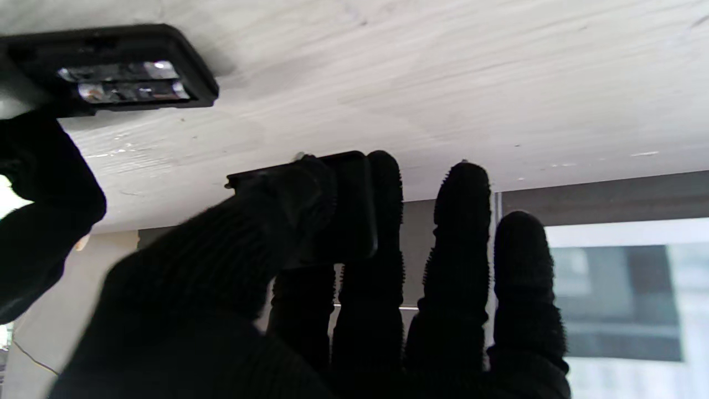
The real-world distance between the spot at <149, 225> and the spot at <538, 287> is approximately 0.639 meters.
The camera is separated from the spot at <149, 225> by 0.565 meters.
The estimated depth of the spot at <554, 24> from the camera is 0.105 meters.
The spot at <680, 52> lies at a distance from the spot at <554, 24> of about 0.066 meters.
By my estimate, the spot at <114, 70> is 0.106 meters from the camera.
The spot at <616, 103> has a depth from the camera of 0.162 meters.
The 3D distance between the spot at <114, 70> and the spot at <616, 103> comes to 0.234 meters.
